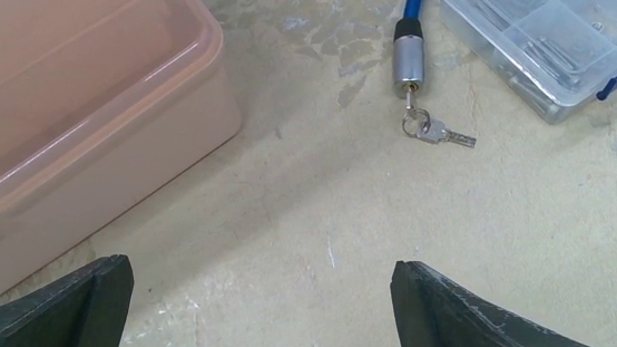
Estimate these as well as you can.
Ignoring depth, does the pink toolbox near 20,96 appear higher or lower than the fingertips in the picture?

higher

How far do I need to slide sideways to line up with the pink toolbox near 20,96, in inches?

4.9 inches to the left

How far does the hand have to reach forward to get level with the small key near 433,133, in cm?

18.2 centimetres

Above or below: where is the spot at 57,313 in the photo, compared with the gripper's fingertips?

below

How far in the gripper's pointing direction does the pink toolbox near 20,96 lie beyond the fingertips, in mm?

114 millimetres

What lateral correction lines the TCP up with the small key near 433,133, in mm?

116 millimetres to the right

